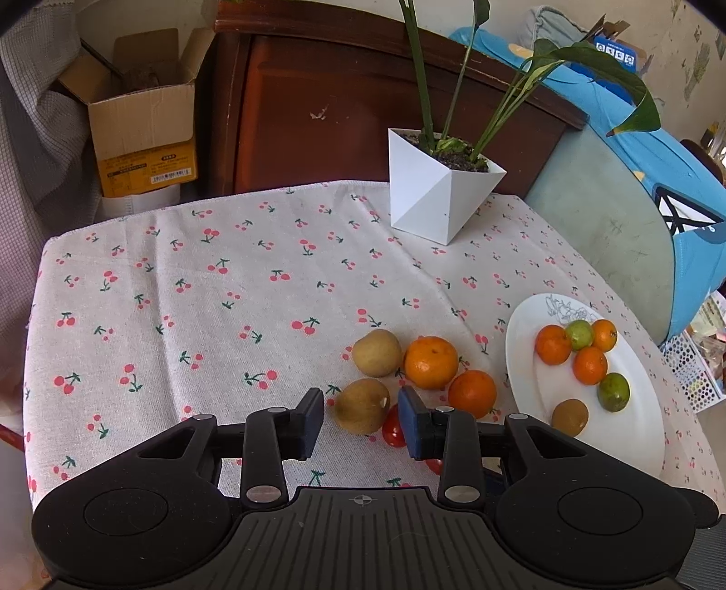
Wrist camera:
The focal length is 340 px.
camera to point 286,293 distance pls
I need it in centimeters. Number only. 22.3
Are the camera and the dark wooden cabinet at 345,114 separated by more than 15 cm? Yes.
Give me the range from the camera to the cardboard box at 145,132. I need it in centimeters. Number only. 27.4
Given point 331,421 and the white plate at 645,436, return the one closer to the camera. point 331,421
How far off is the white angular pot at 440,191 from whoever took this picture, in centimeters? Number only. 26.0
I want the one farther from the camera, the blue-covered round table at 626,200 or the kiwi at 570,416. blue-covered round table
